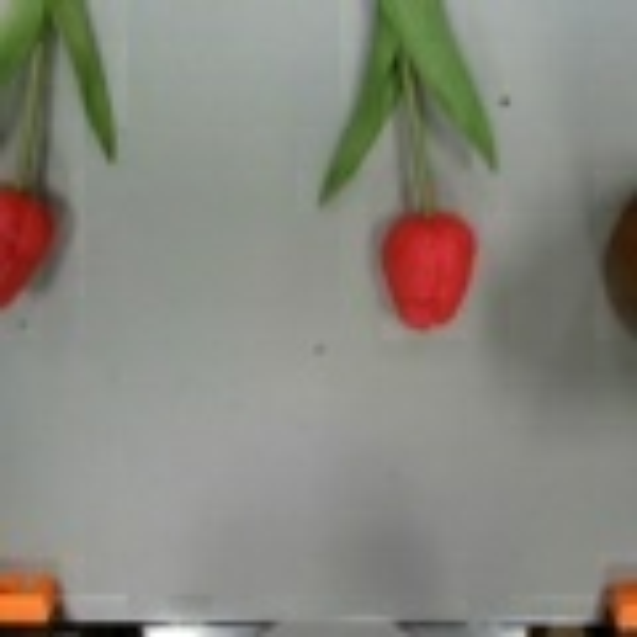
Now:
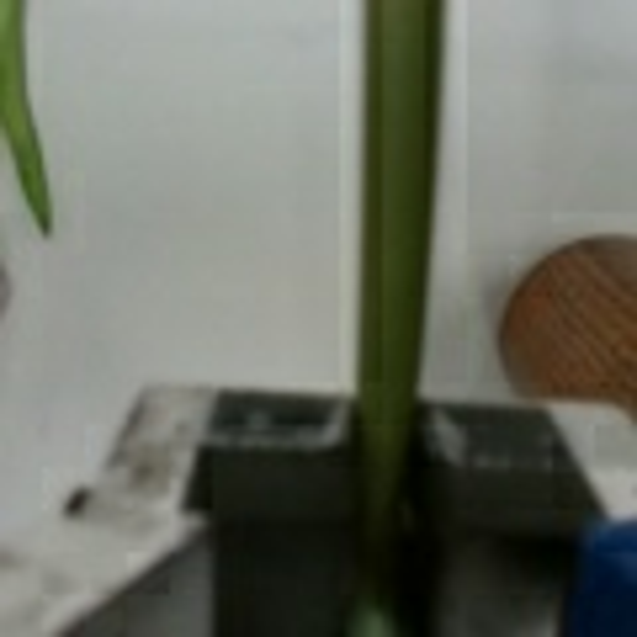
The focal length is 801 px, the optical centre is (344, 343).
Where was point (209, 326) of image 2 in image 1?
[286, 262]
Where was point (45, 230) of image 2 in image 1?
[109, 157]
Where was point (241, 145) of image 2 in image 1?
[321, 56]
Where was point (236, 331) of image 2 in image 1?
[315, 267]
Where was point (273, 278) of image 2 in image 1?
[355, 207]
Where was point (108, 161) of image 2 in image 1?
[176, 80]
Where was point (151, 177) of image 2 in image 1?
[222, 96]
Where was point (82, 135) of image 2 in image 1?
[147, 50]
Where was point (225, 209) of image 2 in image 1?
[303, 130]
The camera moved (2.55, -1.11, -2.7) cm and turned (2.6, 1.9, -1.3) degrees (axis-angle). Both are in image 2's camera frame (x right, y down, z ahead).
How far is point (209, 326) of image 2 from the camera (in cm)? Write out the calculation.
Match in image 1: (286, 262)
Lens distortion: small
Corrected for the turn = (286, 262) rotated by (-2.6, -1.9, 1.3) degrees = (261, 297)
Parallax in x = 261 − 209 = 52 px
Pixels from centre = 261 − 344 = -83 px
Depth = (focal length × move right − pixels from centre × move ahead) / parallax = (801 × 2.55 − (-83) × (-2.7)) / 52 = (2042.55 − 224.1) / 52 = 1818.45 / 52 = 35.0 cm
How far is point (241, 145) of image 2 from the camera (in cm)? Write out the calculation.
Match in image 1: (321, 56)
Lens distortion: small
Corrected for the turn = (321, 56) rotated by (-2.6, -1.9, 1.3) degrees = (301, 95)
Parallax in x = 301 − 241 = 60 px
Pixels from centre = 301 − 344 = -43 px
Depth = (focal length × move right − pixels from centre × move ahead) / parallax = (801 × 2.55 − (-43) × (-2.7)) / 60 = (2042.55 − 116.1) / 60 = 1926.45 / 60 = 32.1 cm
